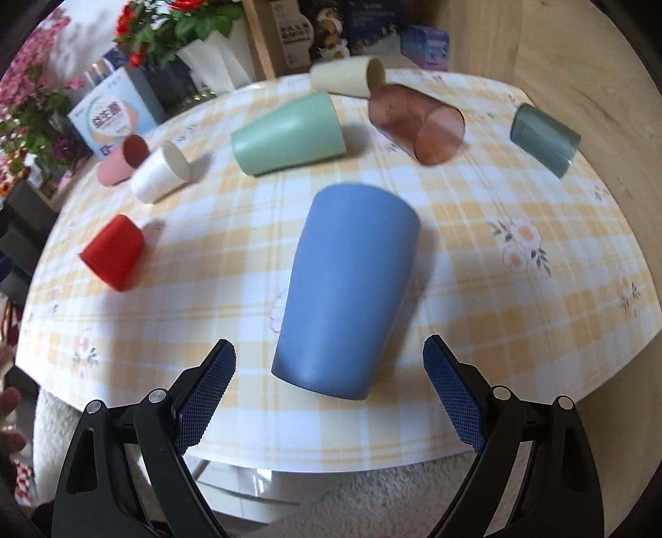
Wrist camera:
Measured in 3D, the distance from the blue cup located at (347, 289) to the brown translucent cup located at (418, 120) is 7 inches.
In this image, the depth of the brown translucent cup located at (418, 120) is roughly 7 inches.
